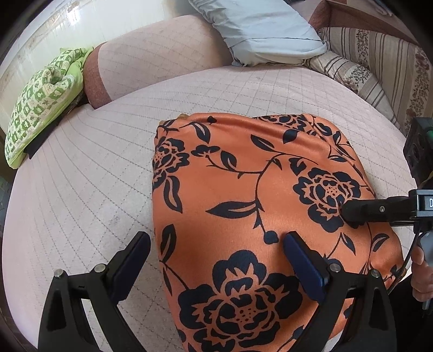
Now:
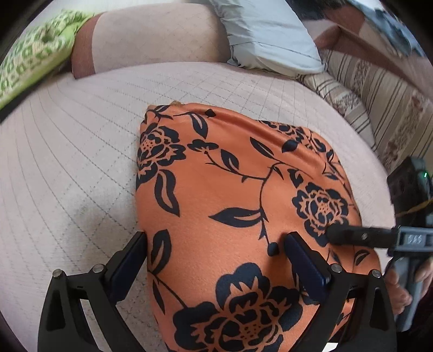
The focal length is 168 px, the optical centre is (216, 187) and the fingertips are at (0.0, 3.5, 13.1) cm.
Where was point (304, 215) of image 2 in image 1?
[308, 201]
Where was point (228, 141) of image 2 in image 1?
[229, 142]
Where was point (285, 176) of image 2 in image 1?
[285, 165]
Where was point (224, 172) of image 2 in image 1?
[222, 171]
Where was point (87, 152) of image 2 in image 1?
[115, 172]
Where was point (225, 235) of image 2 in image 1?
[221, 226]
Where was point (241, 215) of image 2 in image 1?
[236, 207]
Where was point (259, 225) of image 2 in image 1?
[254, 215]
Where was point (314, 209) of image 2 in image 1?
[320, 193]
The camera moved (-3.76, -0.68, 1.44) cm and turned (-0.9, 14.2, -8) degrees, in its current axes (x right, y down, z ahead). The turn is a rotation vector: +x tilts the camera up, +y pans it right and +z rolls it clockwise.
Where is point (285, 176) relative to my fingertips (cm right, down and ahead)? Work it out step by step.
Match in image 1: (285, 165)
Lens distortion: small
Without the rotation = (285, 165) rotated by (0.9, -14.2, 8) degrees = (243, 170)
Shift in x = 243 − 285 = -42 px
Pixels from centre = 243 − 216 = 27 px
Depth = (focal length × move right − pixels from centre × move ahead) / shift = (168 × (-3.76) − 27 × 1.44) / (-42) = (-631.68 − 38.88) / (-42) = -670.56 / (-42) = 16.0 cm
Right of the camera ≈ 7.0 cm
Down from the camera ≈ -1.1 cm
From the fingertips = (right, down, depth) − fingertips = (7.0, -1.1, 16.0) − (0.0, 3.5, 13.1) = (7.0, -4.6, 2.9) cm
Between the fingers? no
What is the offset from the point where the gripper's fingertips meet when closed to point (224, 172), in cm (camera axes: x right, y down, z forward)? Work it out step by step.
Match in image 1: (222, 171)
Lens distortion: small
Without the rotation = (222, 171) rotated by (0.9, -14.2, 8) degrees = (182, 166)
Shift in x = 182 − 224 = -42 px
Pixels from centre = 182 − 216 = -34 px
Depth = (focal length × move right − pixels from centre × move ahead) / shift = (168 × (-3.76) − (-34) × 1.44) / (-42) = (-631.68 − (-48.96)) / (-42) = -582.72 / (-42) = 13.9 cm
Right of the camera = (x − centre x) × depth / focal length = (224 − 216) × 13.9 / 168 = 0.7 cm
Down from the camera = (y − centre y) × depth / focal length = (172 − 187) × 13.9 / 168 = -1.2 cm
From the fingertips = (right, down, depth) − fingertips = (0.7, -1.2, 13.9) − (0.0, 3.5, 13.1) = (0.7, -4.7, 0.8) cm
Between the fingers? no
